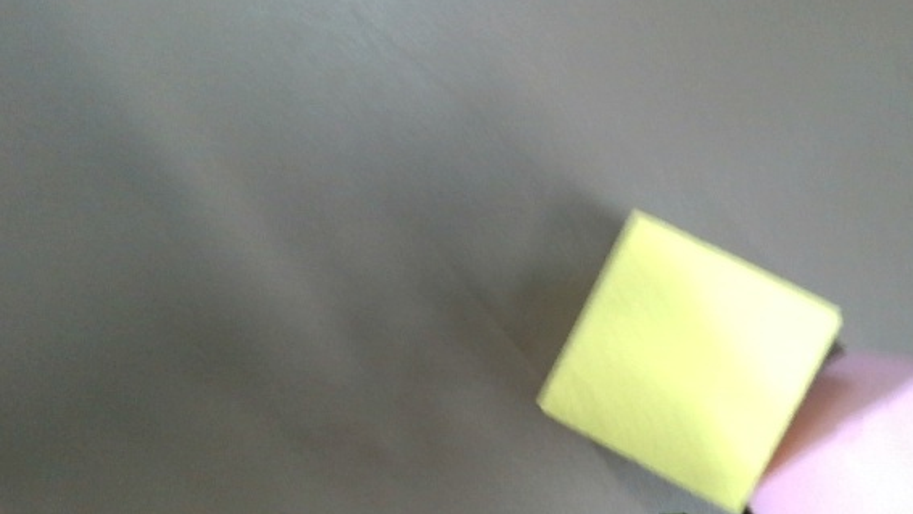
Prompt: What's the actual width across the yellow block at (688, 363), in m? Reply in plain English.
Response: The physical width of the yellow block at (688, 363) comes out to 0.061 metres.

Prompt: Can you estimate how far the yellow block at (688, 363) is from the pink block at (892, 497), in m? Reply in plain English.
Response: Measured point to point, the pink block at (892, 497) and the yellow block at (688, 363) are 0.062 metres apart.

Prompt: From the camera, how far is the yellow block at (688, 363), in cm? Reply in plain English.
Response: The distance between the lens and the yellow block at (688, 363) is 16.6 centimetres.

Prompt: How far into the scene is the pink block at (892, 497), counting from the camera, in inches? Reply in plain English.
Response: Looking through the camera, the pink block at (892, 497) is about 6.3 inches away.

